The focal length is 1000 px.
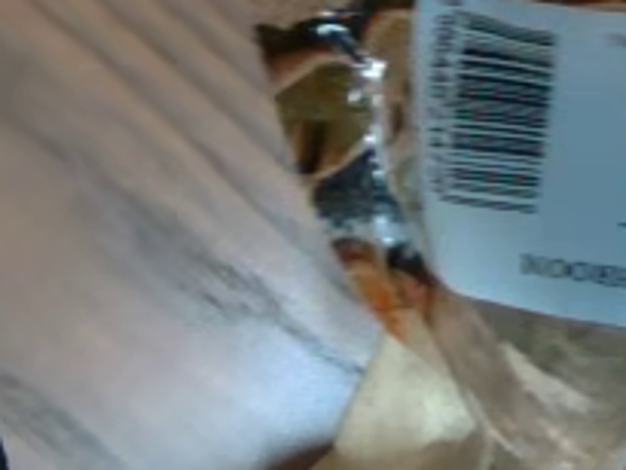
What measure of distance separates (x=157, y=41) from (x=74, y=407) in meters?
0.068

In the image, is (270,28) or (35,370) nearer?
(270,28)

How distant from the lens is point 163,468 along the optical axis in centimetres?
18.9

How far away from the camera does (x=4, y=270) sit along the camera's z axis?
190mm

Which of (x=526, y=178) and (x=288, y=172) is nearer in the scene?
(x=526, y=178)

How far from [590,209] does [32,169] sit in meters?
0.111

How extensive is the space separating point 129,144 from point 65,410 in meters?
0.050

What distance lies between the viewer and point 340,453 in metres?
0.175

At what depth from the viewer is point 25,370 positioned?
0.632 ft

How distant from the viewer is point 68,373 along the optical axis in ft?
0.626

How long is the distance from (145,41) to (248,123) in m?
0.023

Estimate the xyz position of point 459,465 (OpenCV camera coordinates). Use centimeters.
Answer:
(2.1, 3.2, 14.2)

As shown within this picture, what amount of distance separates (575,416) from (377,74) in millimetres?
48

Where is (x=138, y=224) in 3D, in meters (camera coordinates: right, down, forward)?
(-0.030, -0.002, 0.183)

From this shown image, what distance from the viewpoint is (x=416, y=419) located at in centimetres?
16.1

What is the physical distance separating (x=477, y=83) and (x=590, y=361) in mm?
35

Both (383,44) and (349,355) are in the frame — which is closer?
(383,44)

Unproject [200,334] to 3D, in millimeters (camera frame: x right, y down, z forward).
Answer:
(-19, 17, 183)

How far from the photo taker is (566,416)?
11.5 centimetres

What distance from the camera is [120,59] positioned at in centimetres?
17.8

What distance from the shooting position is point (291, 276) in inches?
6.99
